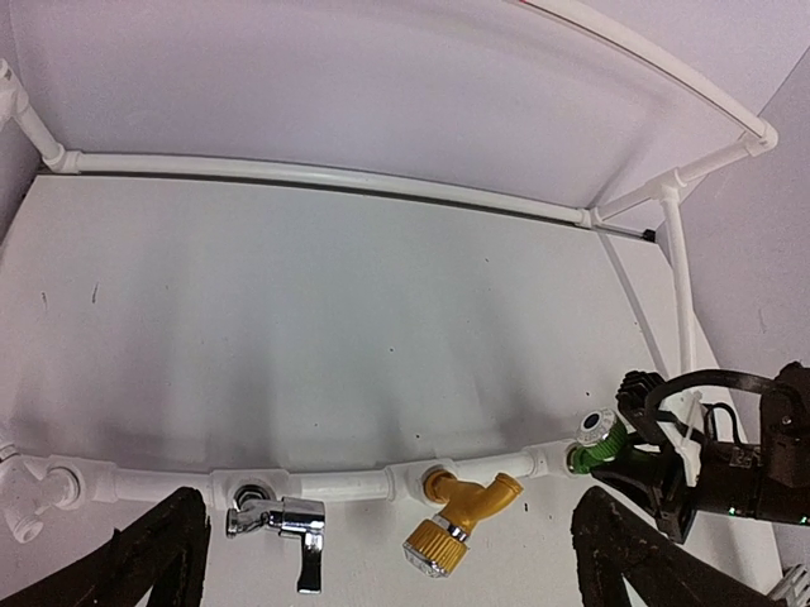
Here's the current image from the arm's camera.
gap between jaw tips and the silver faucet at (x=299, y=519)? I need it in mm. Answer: 197
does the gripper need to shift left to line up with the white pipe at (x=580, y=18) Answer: Nope.
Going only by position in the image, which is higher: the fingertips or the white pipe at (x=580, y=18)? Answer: The white pipe at (x=580, y=18).
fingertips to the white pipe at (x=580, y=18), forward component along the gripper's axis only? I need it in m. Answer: 0.271
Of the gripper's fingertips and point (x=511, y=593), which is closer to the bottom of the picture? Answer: Point (x=511, y=593).
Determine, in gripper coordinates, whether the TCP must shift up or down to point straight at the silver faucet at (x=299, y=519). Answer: down
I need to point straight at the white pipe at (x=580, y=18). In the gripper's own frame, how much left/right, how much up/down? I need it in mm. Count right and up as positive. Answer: [143, 168]
